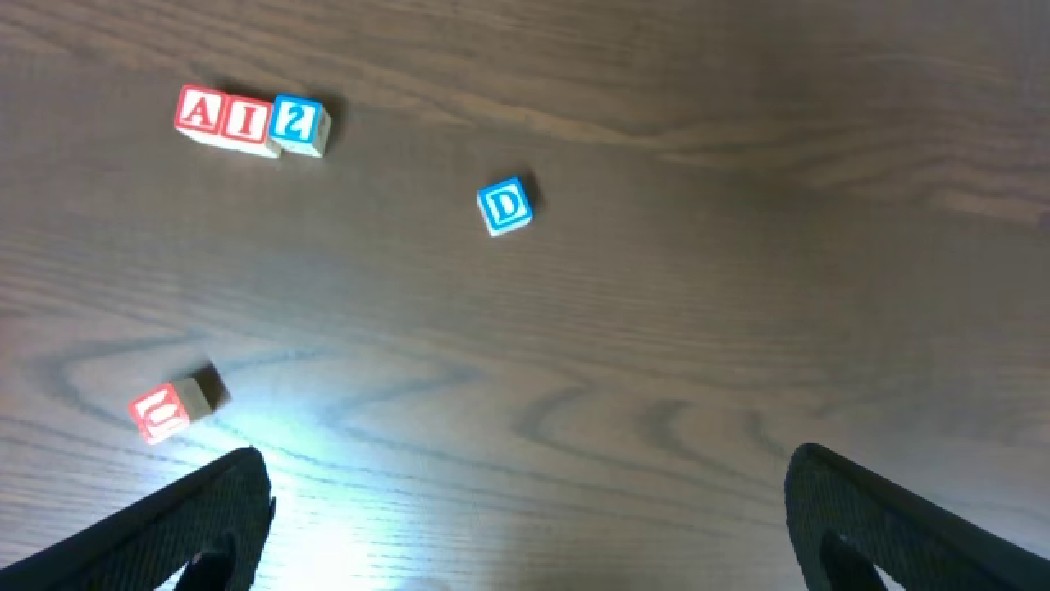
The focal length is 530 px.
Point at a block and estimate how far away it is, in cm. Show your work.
Position in the image: (301, 125)
Endpoints: (295, 151), (305, 99)
Size in pixels = sqrt((305 - 295)**2 + (151 - 99)**2) = 53 px
True size ~ 3.5 cm
Distance from the camera = focal length * true size / size in pixels = 530 * 3.5 / 53 = 35.0 cm
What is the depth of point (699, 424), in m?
0.400
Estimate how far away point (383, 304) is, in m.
0.383
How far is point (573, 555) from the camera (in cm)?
38.8
